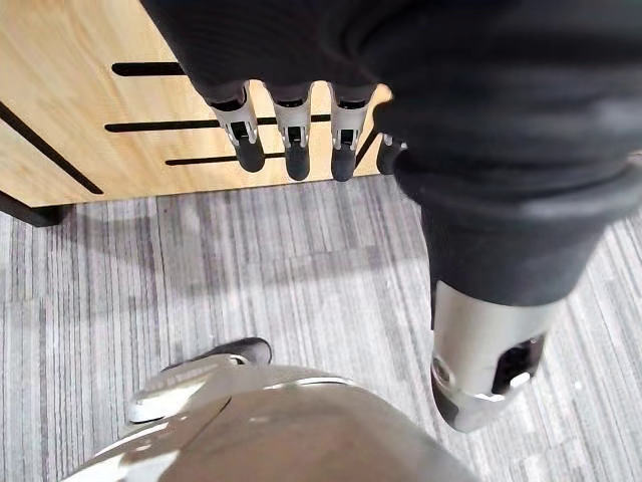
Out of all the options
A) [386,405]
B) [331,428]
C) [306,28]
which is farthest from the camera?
[386,405]

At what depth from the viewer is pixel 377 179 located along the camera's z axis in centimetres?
73.1

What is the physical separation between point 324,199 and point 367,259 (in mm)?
168

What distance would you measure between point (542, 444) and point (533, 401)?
9.3 centimetres

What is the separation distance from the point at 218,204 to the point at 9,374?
0.444 meters

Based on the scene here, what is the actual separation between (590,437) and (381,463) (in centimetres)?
89.9

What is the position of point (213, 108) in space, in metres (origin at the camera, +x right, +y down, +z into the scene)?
(-0.048, -0.058, 0.125)

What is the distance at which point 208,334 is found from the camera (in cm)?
56.8

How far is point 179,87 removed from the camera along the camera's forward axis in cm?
30.7

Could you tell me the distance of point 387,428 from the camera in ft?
0.476

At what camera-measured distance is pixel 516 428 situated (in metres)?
0.679

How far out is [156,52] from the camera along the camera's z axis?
0.265 metres

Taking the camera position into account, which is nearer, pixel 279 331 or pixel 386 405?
pixel 386 405

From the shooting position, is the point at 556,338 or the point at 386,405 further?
the point at 556,338

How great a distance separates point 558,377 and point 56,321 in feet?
3.456

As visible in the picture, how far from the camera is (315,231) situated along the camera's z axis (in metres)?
0.664

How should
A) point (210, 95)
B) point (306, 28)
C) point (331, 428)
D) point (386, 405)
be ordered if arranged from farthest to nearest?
point (386, 405)
point (331, 428)
point (210, 95)
point (306, 28)

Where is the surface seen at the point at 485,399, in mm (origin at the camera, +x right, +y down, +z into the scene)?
(47, 45, 92)

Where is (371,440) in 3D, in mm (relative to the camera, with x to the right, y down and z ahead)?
(19, 84, 134)

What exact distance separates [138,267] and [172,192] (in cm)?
16.3

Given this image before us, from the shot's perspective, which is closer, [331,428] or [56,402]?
[331,428]

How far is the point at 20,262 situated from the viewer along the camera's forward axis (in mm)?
534

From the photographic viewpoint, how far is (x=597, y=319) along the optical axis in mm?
784
